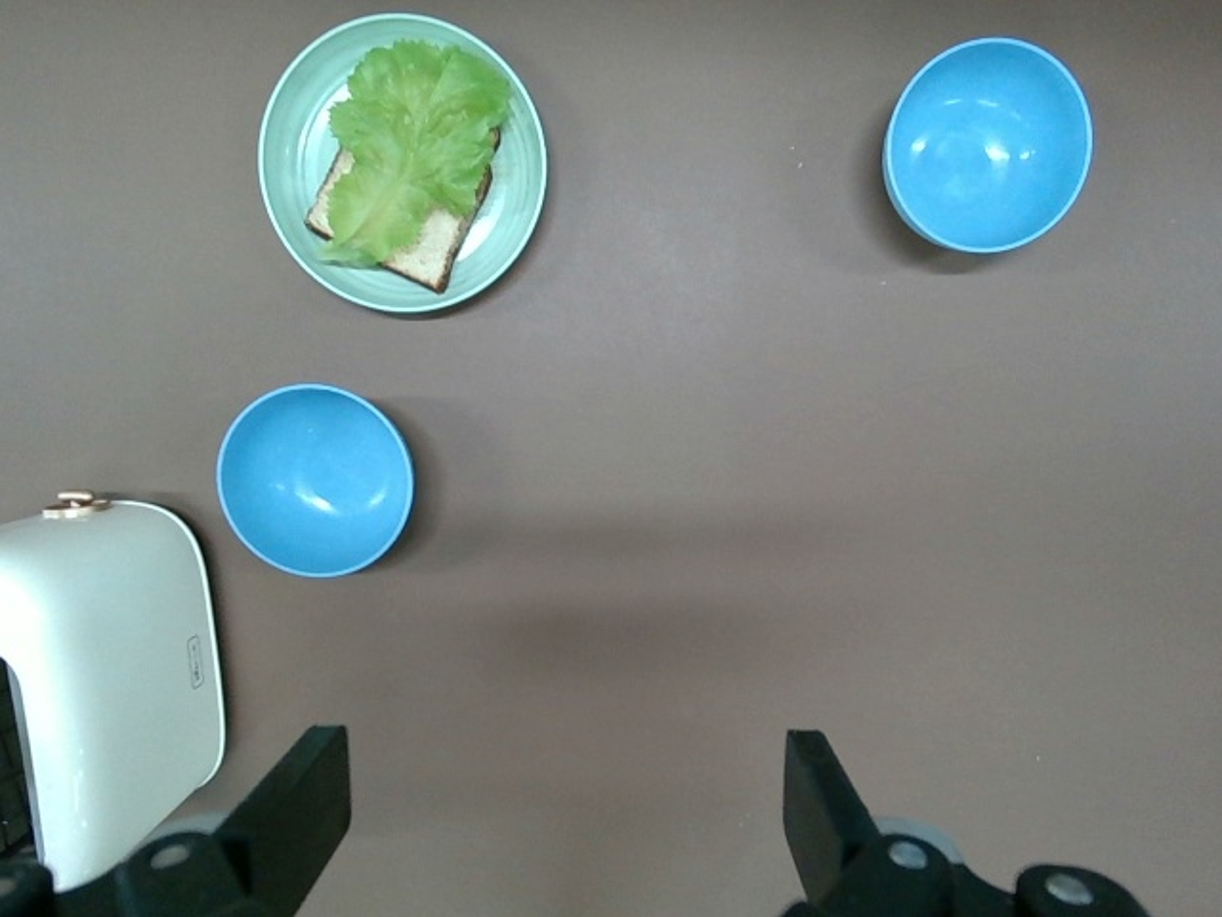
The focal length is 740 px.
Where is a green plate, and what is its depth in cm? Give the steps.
Pixel: (298, 148)
Opposite edges: (297, 57), (506, 267)
Size in the image = sqrt((506 - 297)^2 + (267 - 57)^2) = 296 px
Physical size: about 19.9 cm
Distance from the camera = focal length * physical size / size in the image = 740 * 19.9 / 296 = 49.7 cm
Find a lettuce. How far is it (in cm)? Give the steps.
Pixel: (422, 109)
Opposite edges: (412, 241), (423, 42)
Size in the image = sqrt((423 - 412)^2 + (241 - 42)^2) = 199 px
Physical size: about 13.5 cm
Distance from the camera = focal length * physical size / size in the image = 740 * 13.5 / 199 = 50.2 cm
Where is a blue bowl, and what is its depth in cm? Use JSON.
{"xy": [986, 151], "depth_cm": 51.9}
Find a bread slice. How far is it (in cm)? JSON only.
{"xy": [426, 262], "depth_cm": 51.8}
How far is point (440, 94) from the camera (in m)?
0.500
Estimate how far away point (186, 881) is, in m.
0.098
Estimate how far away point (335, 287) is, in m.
0.515
